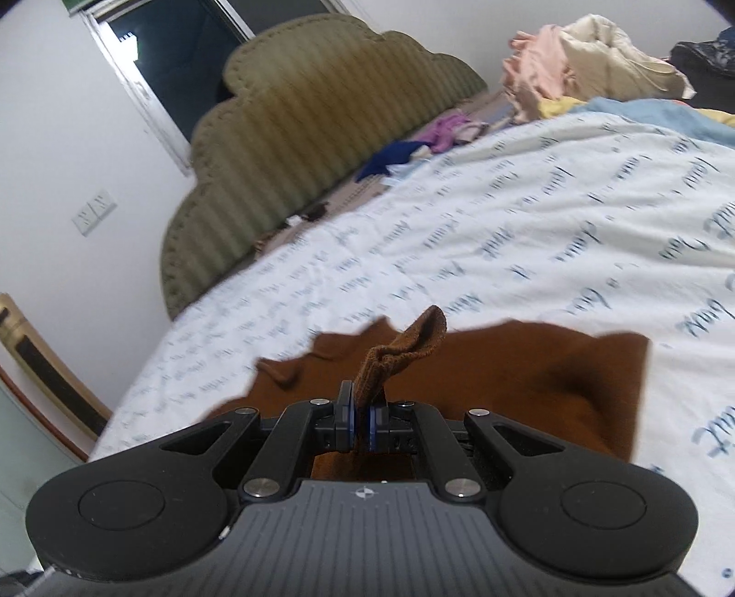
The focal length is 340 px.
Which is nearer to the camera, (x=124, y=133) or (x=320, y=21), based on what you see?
(x=124, y=133)

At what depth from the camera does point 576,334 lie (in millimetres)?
174

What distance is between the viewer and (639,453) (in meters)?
0.107

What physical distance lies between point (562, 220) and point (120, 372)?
1336mm

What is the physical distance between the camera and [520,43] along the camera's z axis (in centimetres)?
69.7

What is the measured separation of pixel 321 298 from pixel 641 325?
342mm

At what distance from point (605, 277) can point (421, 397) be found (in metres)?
0.149

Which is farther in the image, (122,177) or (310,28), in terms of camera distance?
(310,28)

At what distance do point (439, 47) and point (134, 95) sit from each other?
1.624m

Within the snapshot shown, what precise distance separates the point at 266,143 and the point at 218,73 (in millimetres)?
431

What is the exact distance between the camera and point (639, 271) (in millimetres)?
168

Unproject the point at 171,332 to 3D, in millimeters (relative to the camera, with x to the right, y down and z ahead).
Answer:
(-412, 55, 655)

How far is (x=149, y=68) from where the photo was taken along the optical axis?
0.923 m

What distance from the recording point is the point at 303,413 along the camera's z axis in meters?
0.089

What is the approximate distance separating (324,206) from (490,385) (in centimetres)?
95.8

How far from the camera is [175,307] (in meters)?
1.069

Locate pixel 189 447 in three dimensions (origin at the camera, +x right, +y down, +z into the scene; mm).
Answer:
(-42, 34, 70)

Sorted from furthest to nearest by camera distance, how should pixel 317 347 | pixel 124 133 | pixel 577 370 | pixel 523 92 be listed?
pixel 124 133 → pixel 523 92 → pixel 317 347 → pixel 577 370

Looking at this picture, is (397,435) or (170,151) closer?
(397,435)

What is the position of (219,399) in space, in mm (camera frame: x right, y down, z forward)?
(-166, 107, 361)

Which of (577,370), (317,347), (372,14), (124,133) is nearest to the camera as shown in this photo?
(577,370)

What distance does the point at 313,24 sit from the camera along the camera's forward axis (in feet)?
3.738

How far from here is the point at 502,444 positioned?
7.0 centimetres
